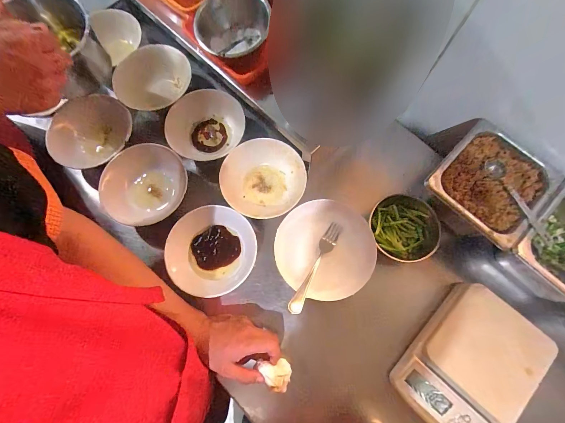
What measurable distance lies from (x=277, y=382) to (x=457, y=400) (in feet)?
0.905

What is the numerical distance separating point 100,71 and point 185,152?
0.207m

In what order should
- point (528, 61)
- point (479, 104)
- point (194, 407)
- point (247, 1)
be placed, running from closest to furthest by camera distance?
1. point (194, 407)
2. point (247, 1)
3. point (528, 61)
4. point (479, 104)

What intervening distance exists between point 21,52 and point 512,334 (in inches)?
30.91

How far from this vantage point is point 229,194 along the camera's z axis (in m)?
0.524

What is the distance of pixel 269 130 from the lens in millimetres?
658

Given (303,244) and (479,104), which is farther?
(479,104)

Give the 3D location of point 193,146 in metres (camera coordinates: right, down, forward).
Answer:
(-0.187, -0.137, 0.587)

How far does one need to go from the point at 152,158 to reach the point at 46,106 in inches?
7.23

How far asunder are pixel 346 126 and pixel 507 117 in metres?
0.345

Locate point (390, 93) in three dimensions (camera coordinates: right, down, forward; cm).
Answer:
(21.2, -23.0, 54.2)

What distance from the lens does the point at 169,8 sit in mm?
538

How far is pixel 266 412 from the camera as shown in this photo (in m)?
0.489

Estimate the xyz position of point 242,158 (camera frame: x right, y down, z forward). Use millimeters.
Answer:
(-78, -102, 535)

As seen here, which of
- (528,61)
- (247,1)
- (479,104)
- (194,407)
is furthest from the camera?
(479,104)

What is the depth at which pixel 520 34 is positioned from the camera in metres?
0.462

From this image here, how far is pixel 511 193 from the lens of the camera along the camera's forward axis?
0.456 metres

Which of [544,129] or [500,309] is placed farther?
[544,129]

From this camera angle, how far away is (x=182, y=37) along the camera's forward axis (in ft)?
1.748

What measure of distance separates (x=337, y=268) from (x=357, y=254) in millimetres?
44

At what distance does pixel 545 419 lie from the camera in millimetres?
538

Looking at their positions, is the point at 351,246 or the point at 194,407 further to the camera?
the point at 351,246

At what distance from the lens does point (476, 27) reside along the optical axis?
432mm
